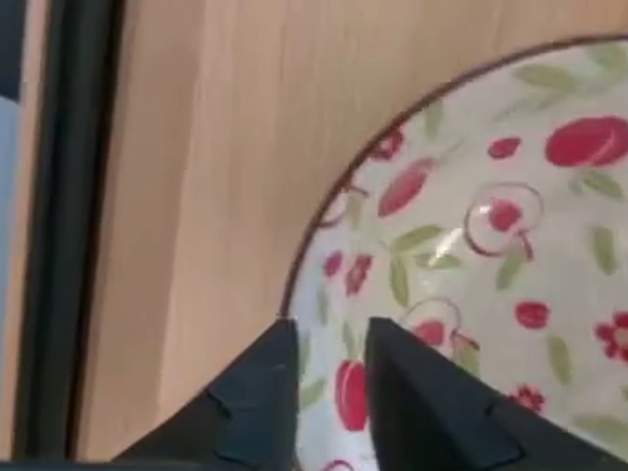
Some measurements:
Along its own axes, the gripper should go toward the floral mini bowl at pixel (594, 218) by 6.2 centimeters right and 1.4 centimeters up.
Moving straight along its axis, the tool tip reaches the level of the floral mini bowl at pixel (594, 218) after 3.3 centimeters.
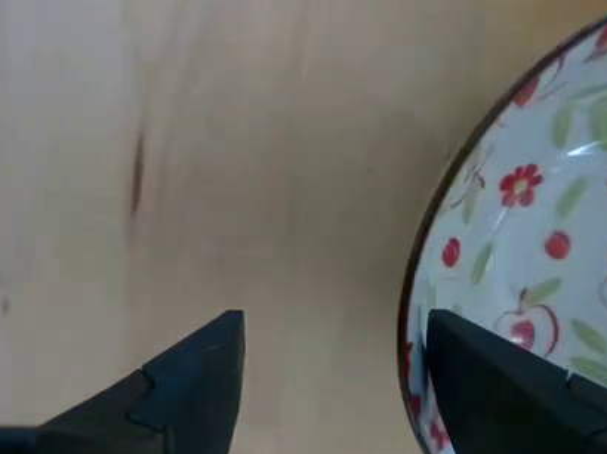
Along its own axes, the gripper should go toward the patterned bowl at pixel (579, 250) by 7.1 centimeters right and 1.1 centimeters up.
Moving straight along its axis, the tool tip reaches the level of the patterned bowl at pixel (579, 250) after 2.3 centimeters.
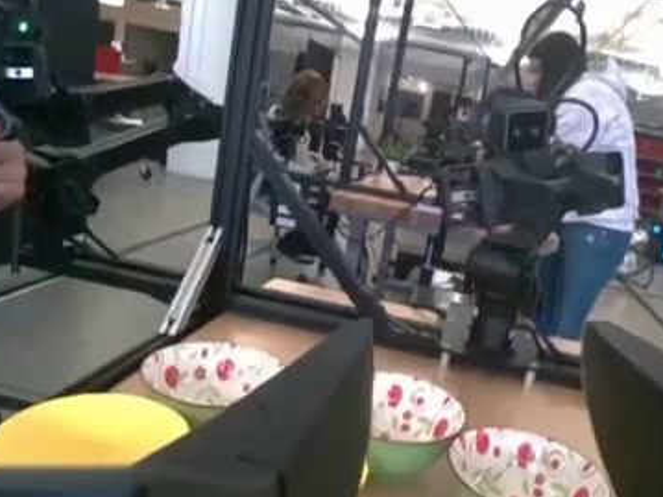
Along its own axes, the gripper should go toward the yellow bowl at pixel (91, 429) by 25.1 centimeters left and 22.3 centimeters down.
Moving straight along its axis, the tool tip reaches the level of the yellow bowl at pixel (91, 429) after 26.7 centimeters.
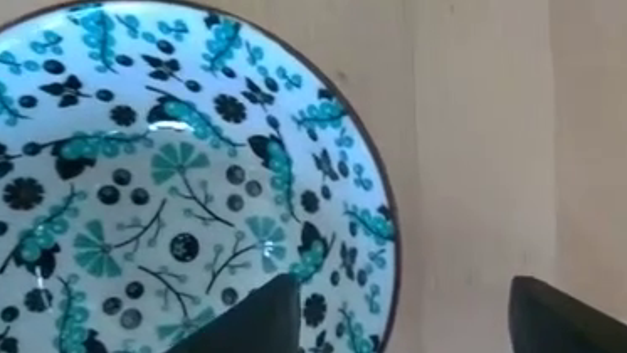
Along its own axes, the gripper should go toward the flowered bowl at pixel (130, 167) by 7.9 centimeters left and 1.2 centimeters up.
Moving straight along its axis, the tool tip reaches the level of the flowered bowl at pixel (130, 167) after 6.1 centimeters.
